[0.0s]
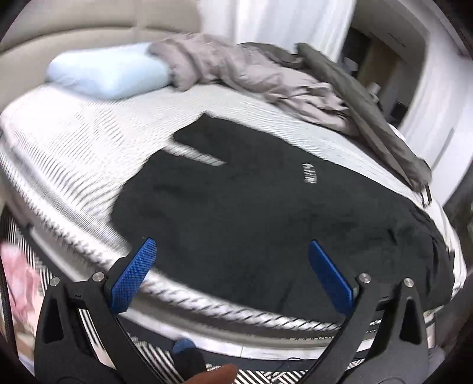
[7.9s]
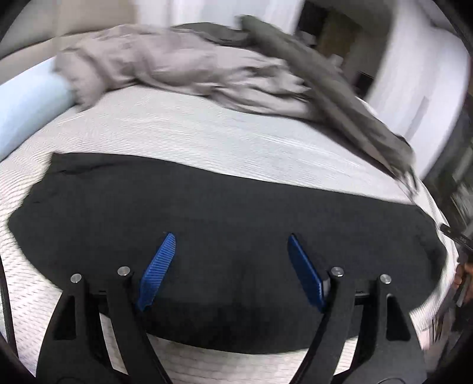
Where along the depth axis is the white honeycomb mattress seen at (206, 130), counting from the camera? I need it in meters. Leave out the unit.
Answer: 0.419
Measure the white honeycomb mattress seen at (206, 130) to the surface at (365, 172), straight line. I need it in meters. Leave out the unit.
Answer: 0.566
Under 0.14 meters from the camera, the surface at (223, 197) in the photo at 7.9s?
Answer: No
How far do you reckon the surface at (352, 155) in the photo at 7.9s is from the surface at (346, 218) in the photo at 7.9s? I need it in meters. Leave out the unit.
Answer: 0.449
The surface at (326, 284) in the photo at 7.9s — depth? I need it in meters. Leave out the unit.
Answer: 0.070
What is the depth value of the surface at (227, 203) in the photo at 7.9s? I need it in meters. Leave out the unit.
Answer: 0.259
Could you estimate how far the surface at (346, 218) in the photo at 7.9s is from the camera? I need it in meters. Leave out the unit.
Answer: 0.295
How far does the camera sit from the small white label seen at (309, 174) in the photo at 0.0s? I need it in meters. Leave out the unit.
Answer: 0.345
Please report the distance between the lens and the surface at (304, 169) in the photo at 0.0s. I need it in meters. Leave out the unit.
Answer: 0.354
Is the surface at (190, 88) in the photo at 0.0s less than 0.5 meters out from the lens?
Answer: No
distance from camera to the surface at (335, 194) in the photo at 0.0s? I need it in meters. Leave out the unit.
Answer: 0.315
